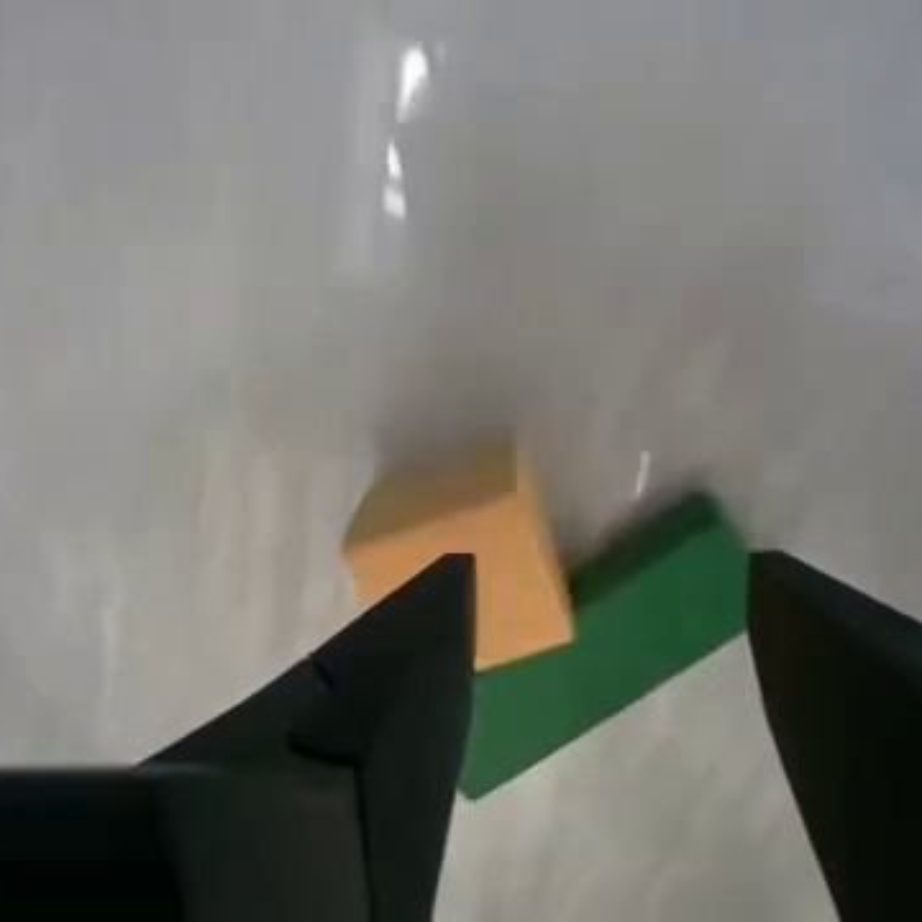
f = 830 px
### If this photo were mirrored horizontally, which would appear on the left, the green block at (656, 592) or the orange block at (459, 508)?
the green block

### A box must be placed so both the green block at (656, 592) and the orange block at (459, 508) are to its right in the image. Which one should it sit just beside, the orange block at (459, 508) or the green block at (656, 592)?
the orange block

